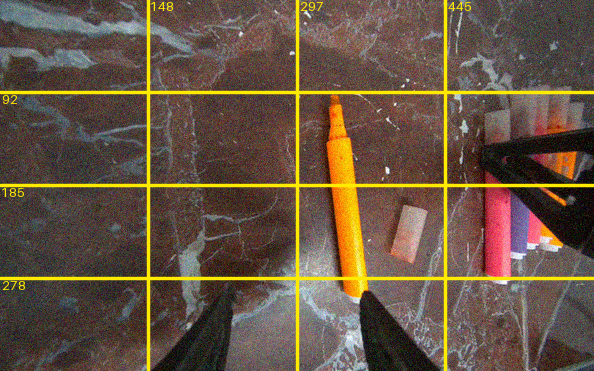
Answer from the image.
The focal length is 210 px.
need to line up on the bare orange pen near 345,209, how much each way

3.1 centimeters to the right and 1.8 centimeters up

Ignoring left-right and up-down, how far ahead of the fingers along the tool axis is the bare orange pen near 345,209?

4.6 centimeters

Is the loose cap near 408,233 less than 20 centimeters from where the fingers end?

yes

